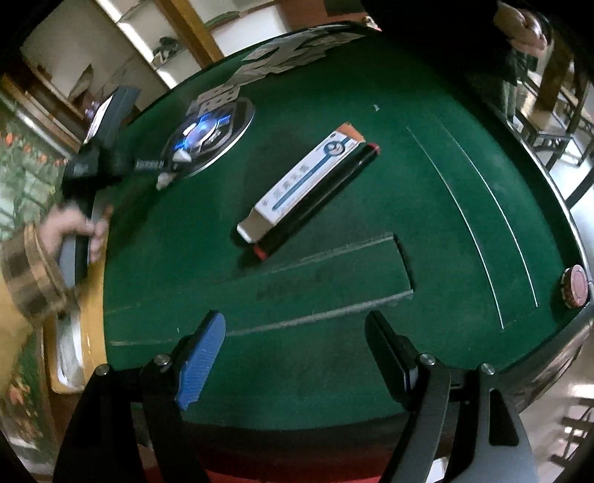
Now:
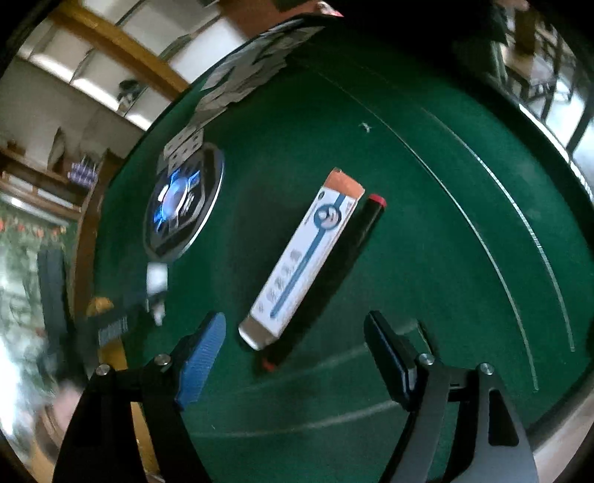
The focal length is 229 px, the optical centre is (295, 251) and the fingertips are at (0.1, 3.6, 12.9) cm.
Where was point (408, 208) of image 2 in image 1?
[396, 159]
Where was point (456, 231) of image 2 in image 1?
[433, 182]
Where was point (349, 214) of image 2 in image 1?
[351, 149]
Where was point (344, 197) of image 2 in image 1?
[350, 139]
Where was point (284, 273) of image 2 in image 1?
[292, 179]
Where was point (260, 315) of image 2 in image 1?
[262, 208]
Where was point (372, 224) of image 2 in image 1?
[367, 160]
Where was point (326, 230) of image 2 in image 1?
[332, 156]
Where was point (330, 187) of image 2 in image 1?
[341, 132]
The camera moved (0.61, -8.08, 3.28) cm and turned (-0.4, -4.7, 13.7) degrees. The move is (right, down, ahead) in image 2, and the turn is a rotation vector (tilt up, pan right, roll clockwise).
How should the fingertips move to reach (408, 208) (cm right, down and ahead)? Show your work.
Match in image 1: (396, 159)
Lens distortion: too large to triangulate
Depth ≈ 15.2 cm
Right of the camera ≈ 8.3 cm
Down from the camera ≈ -3.1 cm
From the fingertips = (right, down, depth) - fingertips = (8.3, -3.1, 15.2) - (0.1, 3.6, 12.9) = (8.2, -6.7, 2.3) cm
Between the fingers? no
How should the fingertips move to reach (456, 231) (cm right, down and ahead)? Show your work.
Match in image 1: (433, 182)
Lens distortion: too large to triangulate
Depth ≈ 13.2 cm
Right of the camera ≈ 11.4 cm
Down from the camera ≈ -1.4 cm
From the fingertips = (right, down, depth) - fingertips = (11.4, -1.4, 13.2) - (0.1, 3.6, 12.9) = (11.3, -5.0, 0.3) cm
Between the fingers? no
